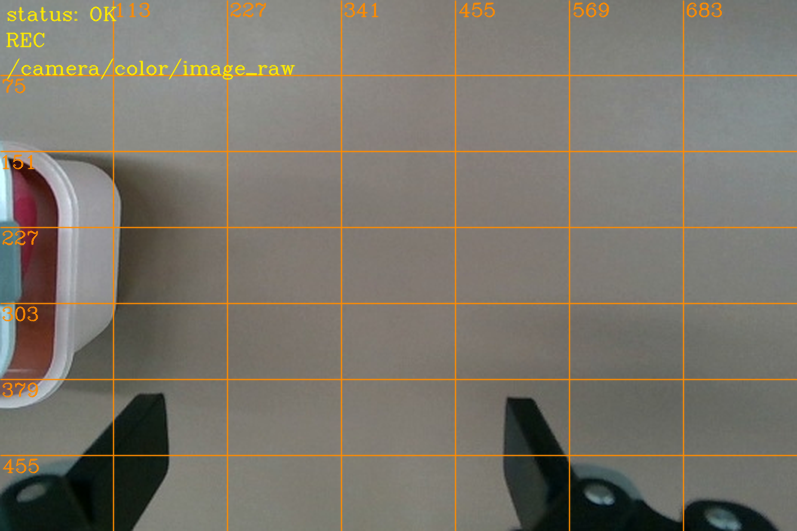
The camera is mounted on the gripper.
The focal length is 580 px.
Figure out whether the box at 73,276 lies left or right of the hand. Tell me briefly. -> Aligning the TCP with the box at 73,276 requires a shift to the left.
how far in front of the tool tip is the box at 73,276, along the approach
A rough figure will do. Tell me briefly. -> The approach-axis offset between the TCP and the box at 73,276 is 329 mm.
